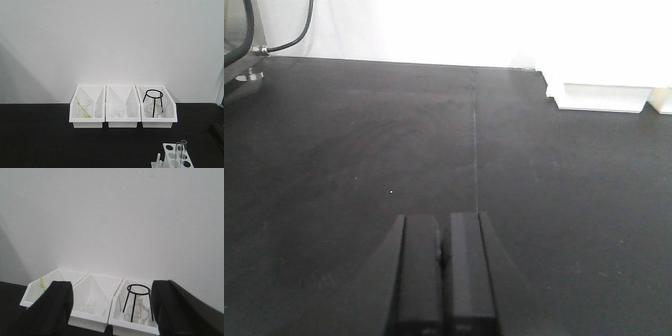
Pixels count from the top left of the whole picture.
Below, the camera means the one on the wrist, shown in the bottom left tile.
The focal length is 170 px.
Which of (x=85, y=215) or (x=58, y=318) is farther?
(x=85, y=215)

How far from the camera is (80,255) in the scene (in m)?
0.765

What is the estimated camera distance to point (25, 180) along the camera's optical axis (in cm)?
76.9

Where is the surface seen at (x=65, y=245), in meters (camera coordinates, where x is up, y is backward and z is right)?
(0.002, -0.775, -0.210)

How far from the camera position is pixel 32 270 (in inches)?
33.13

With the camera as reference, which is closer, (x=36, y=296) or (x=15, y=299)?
(x=36, y=296)

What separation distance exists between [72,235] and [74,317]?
0.342 metres

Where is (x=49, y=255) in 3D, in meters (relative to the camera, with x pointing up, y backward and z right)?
(-0.044, -0.804, -0.290)

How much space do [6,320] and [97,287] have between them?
0.348m

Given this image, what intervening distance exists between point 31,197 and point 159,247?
597 millimetres

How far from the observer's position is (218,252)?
0.627 m

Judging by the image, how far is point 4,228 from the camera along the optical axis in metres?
0.841

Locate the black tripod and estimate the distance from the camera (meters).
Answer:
[133,308], 0.560 meters

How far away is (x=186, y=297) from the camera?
0.089m

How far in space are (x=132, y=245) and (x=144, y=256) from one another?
67 mm

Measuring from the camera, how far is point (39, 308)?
8.5 cm

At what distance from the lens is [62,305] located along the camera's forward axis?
9.1cm
